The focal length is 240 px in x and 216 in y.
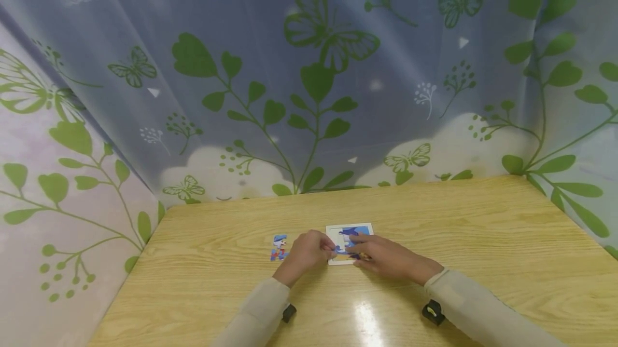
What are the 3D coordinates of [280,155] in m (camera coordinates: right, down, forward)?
(-0.070, -0.052, 0.604)

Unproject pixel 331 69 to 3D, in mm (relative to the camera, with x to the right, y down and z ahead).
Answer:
(44, -220, 462)

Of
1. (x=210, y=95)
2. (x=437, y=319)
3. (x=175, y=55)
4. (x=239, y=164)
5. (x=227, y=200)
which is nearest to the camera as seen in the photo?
(x=437, y=319)

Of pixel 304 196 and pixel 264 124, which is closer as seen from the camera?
pixel 264 124

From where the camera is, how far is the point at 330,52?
1.444 feet

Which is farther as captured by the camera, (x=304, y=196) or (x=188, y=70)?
(x=304, y=196)

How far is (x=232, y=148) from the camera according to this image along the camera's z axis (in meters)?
0.595

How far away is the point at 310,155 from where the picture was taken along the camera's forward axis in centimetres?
60.6

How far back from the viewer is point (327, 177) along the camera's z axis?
2.150 feet

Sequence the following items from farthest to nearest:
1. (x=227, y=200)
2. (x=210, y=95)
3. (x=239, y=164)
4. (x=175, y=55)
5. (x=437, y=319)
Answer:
(x=227, y=200) → (x=239, y=164) → (x=210, y=95) → (x=175, y=55) → (x=437, y=319)

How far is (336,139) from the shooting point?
1.891 feet

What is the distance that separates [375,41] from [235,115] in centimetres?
31.7

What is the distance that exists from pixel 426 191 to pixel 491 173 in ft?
0.604

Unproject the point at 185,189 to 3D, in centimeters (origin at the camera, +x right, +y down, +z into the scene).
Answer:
(-35.0, 4.9, 68.7)

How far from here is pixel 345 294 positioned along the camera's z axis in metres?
0.464

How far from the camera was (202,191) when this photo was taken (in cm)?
69.2

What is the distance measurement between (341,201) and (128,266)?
53.9 cm

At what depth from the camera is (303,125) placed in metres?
0.548

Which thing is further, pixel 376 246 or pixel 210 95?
pixel 210 95

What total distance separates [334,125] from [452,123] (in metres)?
0.272

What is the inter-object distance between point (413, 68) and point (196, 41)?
40.1 cm

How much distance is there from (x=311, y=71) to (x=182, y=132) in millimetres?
332

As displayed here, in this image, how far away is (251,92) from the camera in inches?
19.39
